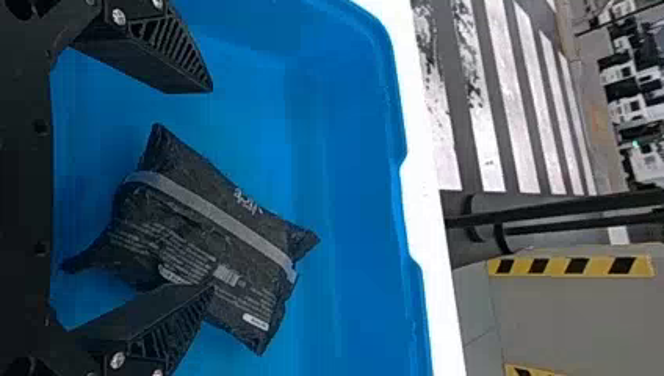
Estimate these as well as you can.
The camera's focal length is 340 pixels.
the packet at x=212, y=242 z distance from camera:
19 centimeters.
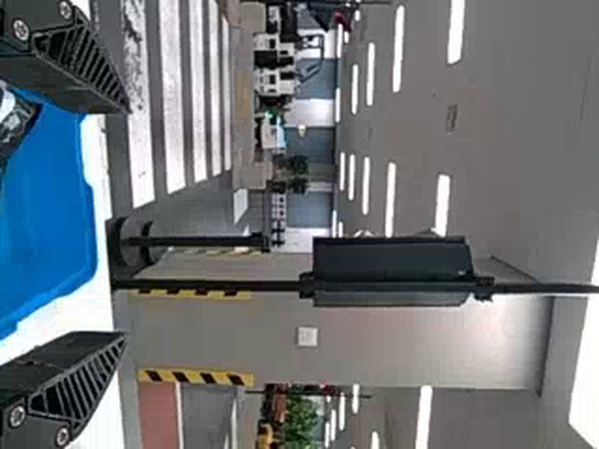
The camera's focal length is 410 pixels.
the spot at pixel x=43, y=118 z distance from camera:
46 centimeters.
